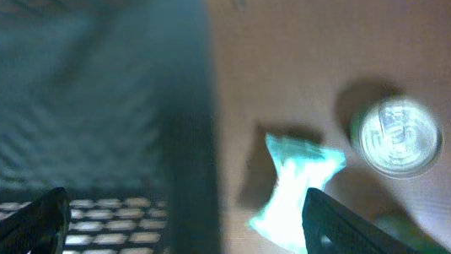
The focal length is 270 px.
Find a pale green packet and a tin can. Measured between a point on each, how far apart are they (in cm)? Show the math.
Pale green packet: pixel (309, 162), depth: about 28.1 cm
Tin can: pixel (395, 131), depth: about 27.3 cm
Gap across the image: about 9.0 cm
Depth gap = 28.1 - 27.3 = 0.8 cm
Straight-line distance = sqrt(gap across the image^2 + depth gap^2) = sqrt(9.0^2 + 0.8^2) = 9.0 cm
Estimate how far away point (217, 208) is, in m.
0.348
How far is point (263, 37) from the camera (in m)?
0.326
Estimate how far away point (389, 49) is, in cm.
29.9
